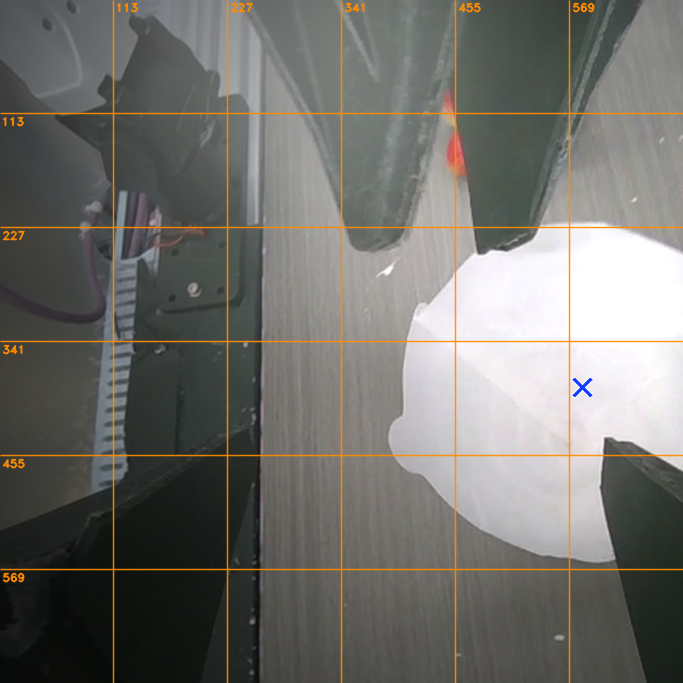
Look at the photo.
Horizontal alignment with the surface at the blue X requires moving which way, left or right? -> Easy: right.
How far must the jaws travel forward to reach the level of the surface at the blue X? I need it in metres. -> The surface at the blue X is 0.040 metres ahead.
